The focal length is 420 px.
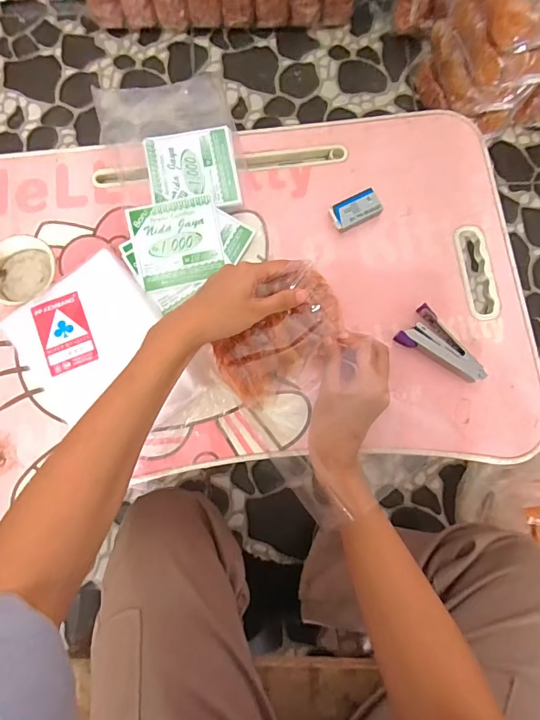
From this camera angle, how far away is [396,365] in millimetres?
421

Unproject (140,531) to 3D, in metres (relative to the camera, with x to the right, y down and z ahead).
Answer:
(-0.144, 0.190, 0.464)

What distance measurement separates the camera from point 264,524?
2.045 feet

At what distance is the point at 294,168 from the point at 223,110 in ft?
1.21

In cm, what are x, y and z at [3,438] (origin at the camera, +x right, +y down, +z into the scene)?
(-26.1, 7.7, 40.9)

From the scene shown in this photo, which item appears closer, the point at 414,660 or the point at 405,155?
the point at 414,660

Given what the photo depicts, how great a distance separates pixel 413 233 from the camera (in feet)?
1.47

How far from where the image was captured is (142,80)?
2.433ft

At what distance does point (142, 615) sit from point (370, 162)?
52.8 cm

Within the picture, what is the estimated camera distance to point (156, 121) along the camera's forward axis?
716mm

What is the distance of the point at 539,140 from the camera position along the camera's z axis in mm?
720

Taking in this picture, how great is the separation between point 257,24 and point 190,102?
18.1 centimetres

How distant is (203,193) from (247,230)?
6.0cm

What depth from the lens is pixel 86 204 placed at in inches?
17.79

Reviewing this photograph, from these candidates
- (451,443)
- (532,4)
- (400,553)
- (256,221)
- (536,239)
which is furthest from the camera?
(536,239)

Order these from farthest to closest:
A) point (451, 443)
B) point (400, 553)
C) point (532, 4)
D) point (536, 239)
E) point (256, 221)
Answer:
1. point (536, 239)
2. point (532, 4)
3. point (256, 221)
4. point (451, 443)
5. point (400, 553)

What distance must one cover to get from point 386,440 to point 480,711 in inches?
8.21

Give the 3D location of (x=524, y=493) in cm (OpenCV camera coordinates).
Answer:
(32.6, 17.1, 53.4)

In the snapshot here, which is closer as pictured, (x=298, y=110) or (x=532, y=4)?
(x=532, y=4)

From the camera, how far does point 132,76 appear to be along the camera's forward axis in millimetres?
739

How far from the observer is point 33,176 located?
45.6 centimetres

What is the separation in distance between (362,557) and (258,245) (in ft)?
1.03
